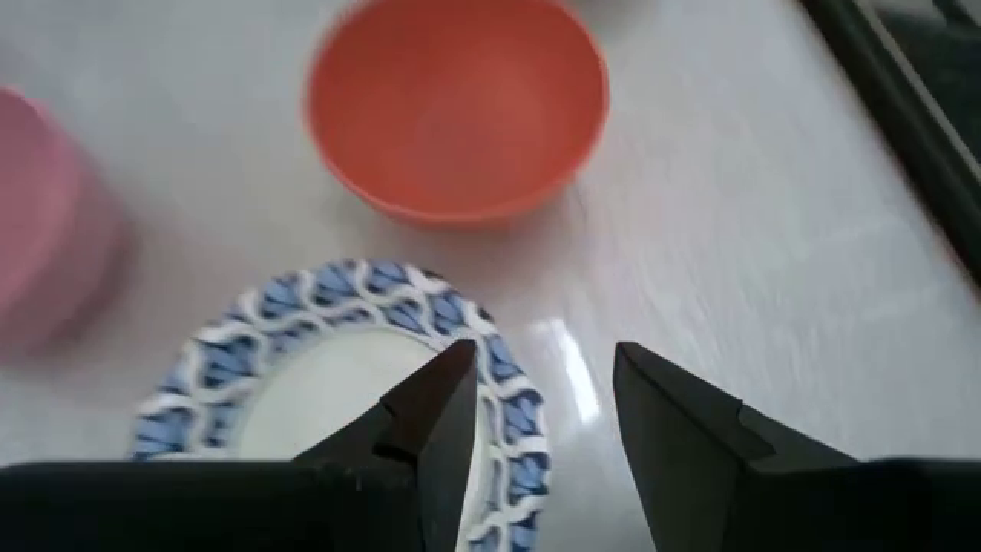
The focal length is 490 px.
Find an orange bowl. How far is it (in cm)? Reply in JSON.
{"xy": [457, 89], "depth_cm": 33.6}
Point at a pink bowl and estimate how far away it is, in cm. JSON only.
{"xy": [66, 213], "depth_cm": 24.5}
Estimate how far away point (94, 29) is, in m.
0.386
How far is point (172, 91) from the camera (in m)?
0.366
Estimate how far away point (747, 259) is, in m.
0.325
